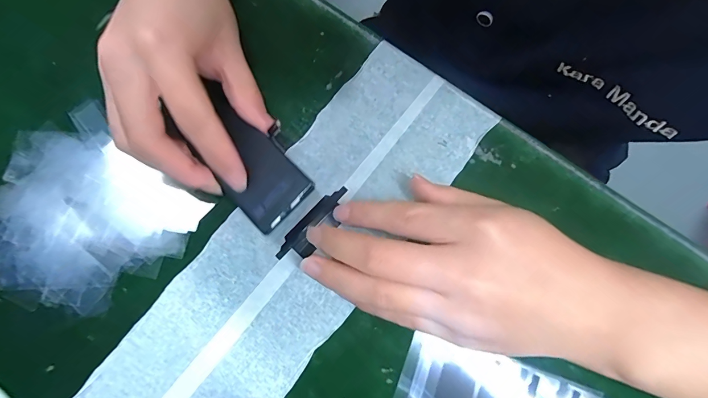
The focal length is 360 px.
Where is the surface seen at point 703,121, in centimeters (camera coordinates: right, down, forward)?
(17.9, -4.0, 18.5)

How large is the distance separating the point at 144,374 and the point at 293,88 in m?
0.188

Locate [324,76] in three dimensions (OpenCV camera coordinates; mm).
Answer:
(-19, -81, 238)

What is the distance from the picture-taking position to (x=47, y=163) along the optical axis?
0.222 metres

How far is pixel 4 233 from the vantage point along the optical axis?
213 mm

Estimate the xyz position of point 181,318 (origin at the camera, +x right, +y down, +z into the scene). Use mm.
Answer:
(-97, 67, 203)

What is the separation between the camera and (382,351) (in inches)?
7.80

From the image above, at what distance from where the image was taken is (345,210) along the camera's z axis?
19.7 centimetres

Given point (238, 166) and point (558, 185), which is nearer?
point (238, 166)

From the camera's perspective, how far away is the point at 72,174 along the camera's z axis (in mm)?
219

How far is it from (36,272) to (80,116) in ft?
0.320

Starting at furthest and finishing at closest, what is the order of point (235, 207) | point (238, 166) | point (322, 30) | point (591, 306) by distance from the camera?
point (322, 30) → point (235, 207) → point (238, 166) → point (591, 306)

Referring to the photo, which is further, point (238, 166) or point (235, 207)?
point (235, 207)

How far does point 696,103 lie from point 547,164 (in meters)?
0.072

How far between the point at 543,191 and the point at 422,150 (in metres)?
0.076

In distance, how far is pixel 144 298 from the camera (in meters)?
0.204

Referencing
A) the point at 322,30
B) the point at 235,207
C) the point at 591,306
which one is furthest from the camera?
the point at 322,30

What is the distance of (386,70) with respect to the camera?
0.778 feet

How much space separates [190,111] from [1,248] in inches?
5.91

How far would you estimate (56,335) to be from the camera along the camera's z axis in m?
0.201

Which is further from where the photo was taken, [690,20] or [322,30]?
[322,30]

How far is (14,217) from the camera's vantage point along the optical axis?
21.4 centimetres

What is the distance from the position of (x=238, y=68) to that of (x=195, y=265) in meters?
0.115
